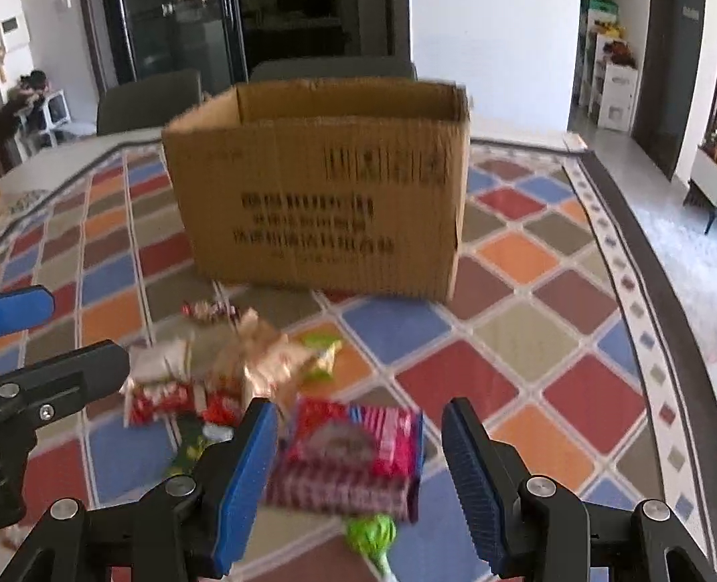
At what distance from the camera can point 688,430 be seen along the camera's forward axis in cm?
21.9

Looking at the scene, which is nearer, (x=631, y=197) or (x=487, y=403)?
(x=487, y=403)

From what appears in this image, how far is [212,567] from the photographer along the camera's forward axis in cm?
6.0

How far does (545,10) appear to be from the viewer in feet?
3.49

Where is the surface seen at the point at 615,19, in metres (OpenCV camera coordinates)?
(2.401, -2.554, 2.676)

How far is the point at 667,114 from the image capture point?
226.9 cm

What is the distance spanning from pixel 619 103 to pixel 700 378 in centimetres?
358.8

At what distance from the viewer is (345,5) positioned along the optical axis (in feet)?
4.75

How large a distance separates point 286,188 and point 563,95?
140.4 centimetres

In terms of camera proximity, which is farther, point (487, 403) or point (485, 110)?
point (485, 110)

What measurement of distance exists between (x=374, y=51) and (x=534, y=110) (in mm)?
679

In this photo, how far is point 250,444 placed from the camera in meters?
0.10

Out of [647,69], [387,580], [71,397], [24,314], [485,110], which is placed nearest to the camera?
[71,397]

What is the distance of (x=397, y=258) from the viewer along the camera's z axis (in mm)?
312

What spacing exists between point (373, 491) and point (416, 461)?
30mm

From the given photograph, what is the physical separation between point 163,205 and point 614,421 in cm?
56.7

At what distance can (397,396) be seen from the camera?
10.76 inches

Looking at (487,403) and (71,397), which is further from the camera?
(487,403)

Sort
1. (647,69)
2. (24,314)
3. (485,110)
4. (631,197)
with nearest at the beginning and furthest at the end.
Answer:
(24,314)
(485,110)
(631,197)
(647,69)

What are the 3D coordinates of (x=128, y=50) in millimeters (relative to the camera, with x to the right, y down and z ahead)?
(-1143, -1198, 1559)

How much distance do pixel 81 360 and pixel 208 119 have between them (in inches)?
11.97

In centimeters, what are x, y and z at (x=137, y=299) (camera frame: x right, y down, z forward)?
(-21.8, 0.8, 36.7)

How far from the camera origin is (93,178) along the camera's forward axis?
651 mm
